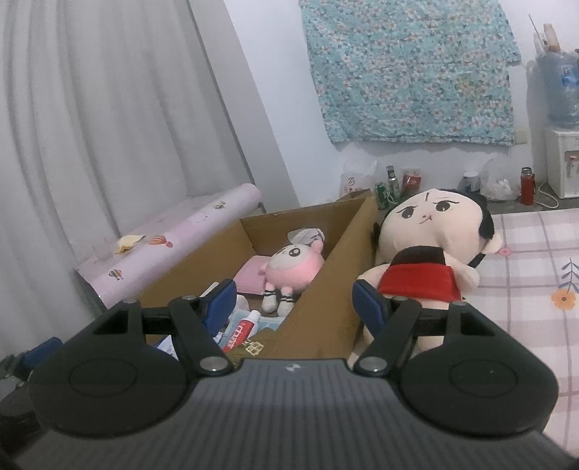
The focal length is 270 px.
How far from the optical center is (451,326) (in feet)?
0.238

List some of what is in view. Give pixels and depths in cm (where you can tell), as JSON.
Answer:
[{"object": "cardboard box", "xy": [326, 289]}, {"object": "red-shirted plush doll", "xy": [431, 253], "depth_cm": 26.1}]

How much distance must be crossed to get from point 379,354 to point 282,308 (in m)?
0.347

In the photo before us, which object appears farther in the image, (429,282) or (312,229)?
(312,229)

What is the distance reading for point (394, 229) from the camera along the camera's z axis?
0.318 m

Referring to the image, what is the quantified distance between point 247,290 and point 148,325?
0.416 meters

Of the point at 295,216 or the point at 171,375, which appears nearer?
the point at 171,375

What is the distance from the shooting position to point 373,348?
0.064 meters

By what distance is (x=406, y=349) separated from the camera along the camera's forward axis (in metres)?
0.067

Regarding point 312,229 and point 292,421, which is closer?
point 292,421

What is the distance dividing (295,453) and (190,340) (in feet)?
0.142

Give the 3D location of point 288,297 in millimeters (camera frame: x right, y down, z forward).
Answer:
(-7, 110, 418)

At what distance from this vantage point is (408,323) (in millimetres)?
76

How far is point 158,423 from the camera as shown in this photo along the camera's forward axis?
37 mm

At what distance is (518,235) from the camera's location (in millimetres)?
329

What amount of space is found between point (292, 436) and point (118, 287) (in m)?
0.872

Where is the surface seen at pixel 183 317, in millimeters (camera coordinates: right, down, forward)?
(-35, 29, 79)

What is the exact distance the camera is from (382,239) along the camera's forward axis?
0.337 meters
